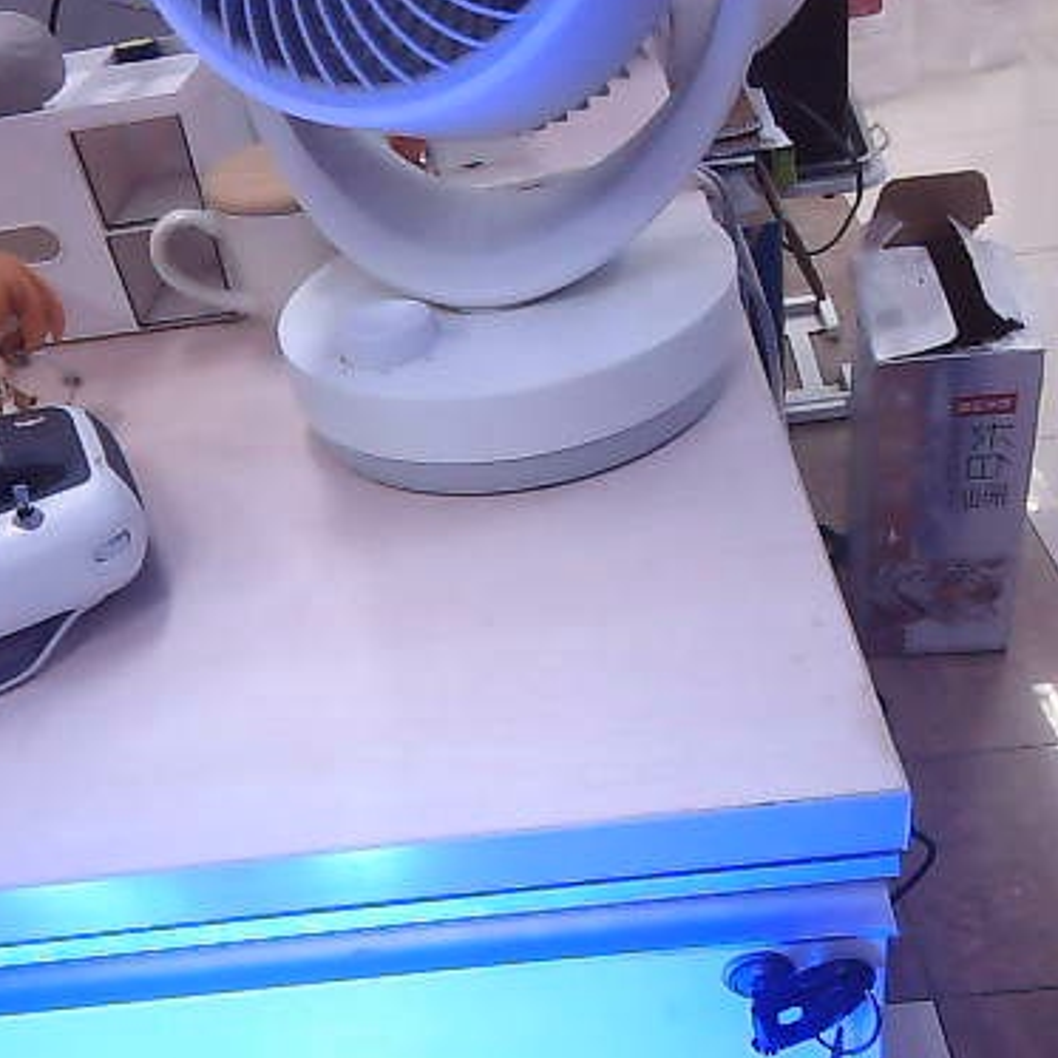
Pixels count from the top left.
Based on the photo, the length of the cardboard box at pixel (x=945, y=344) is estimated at 21.5 in.
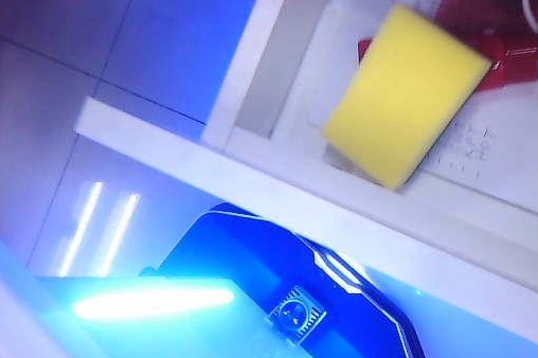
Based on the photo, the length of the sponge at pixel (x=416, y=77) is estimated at 3.9 in.
